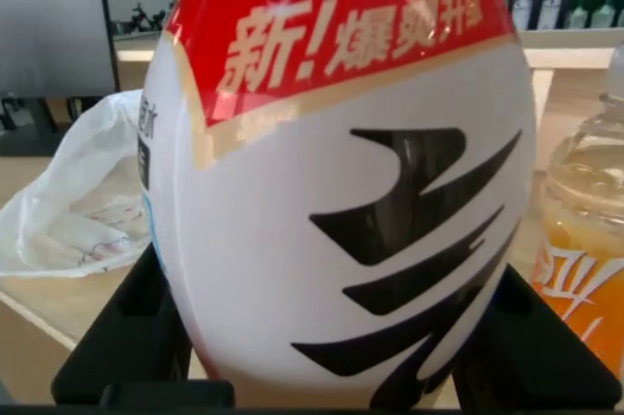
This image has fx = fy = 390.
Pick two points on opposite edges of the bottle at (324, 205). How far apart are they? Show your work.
Actual size ≈ 6.6 cm
Opposite edges: (147, 205), (524, 205)
Size in the image = 524 - 147 = 377 px
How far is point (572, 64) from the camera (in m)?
0.381
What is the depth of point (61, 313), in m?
0.381
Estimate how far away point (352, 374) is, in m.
0.070
